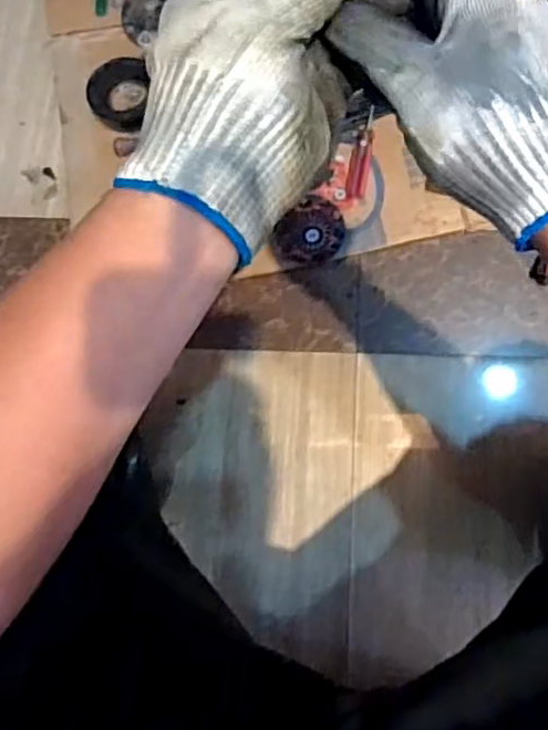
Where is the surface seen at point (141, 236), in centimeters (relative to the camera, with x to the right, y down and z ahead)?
(-4.9, -4.9, 26.4)

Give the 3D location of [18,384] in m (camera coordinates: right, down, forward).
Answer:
(-0.086, 0.004, 0.260)

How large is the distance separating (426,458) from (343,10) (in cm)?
59.1

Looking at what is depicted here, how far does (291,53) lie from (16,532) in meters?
0.195

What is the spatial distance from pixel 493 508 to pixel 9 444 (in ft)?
2.013

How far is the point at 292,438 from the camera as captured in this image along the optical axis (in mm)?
814

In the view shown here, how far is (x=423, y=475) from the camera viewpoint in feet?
2.597

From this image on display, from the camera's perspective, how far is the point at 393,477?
798 mm

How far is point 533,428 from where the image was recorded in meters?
0.771

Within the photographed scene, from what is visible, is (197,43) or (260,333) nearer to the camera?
(197,43)

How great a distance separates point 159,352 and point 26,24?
2.755ft

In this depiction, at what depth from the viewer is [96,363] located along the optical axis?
0.267 m

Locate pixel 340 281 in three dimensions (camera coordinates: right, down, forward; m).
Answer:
(0.078, -0.098, 0.813)

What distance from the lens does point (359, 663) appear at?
773mm

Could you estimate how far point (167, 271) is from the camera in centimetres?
26.9

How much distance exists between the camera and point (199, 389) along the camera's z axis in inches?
32.51

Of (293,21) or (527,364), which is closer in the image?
(293,21)

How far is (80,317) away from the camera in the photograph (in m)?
0.263

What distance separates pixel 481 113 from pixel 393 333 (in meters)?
0.567

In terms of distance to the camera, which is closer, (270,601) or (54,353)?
(54,353)

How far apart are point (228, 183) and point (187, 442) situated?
0.584 m
